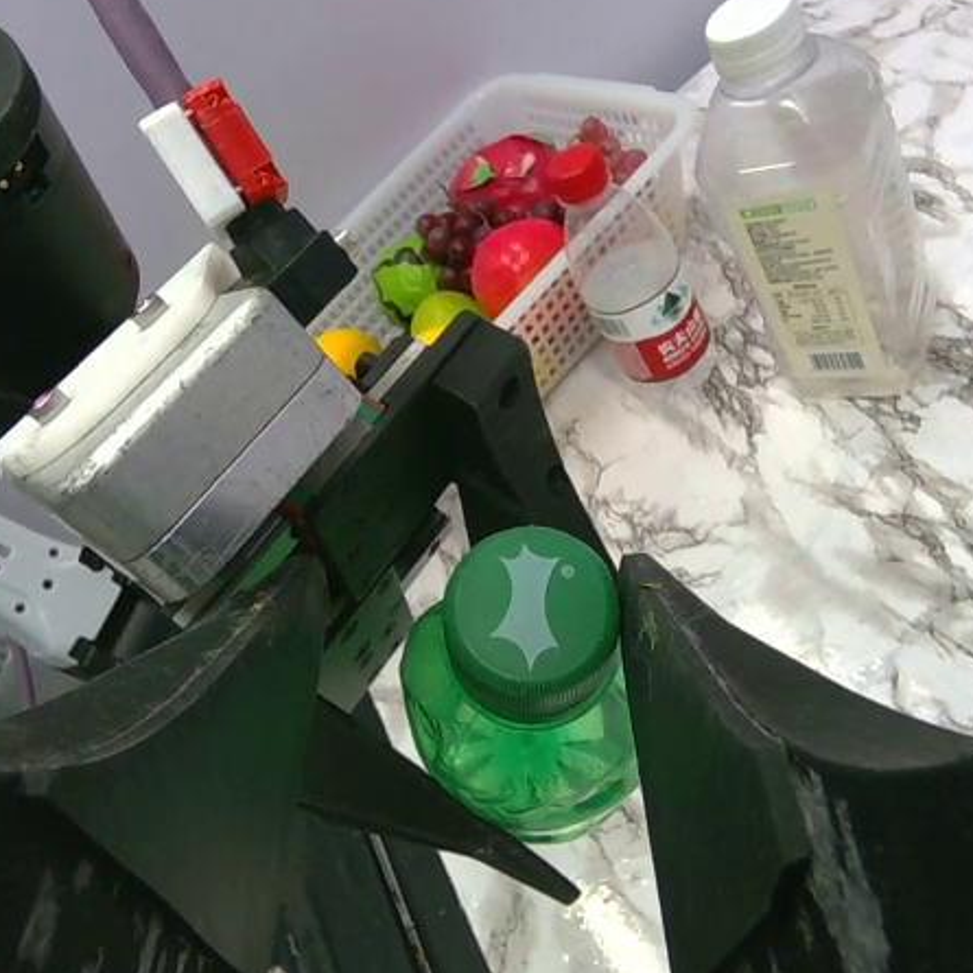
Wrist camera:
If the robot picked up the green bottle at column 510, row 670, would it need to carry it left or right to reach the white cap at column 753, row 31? right
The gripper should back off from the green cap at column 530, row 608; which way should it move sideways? left
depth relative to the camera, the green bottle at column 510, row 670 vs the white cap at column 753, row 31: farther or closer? closer
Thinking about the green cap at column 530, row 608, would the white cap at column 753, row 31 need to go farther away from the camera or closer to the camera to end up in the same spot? closer
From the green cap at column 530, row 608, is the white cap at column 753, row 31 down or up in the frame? up
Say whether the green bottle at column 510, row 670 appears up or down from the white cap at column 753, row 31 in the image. down
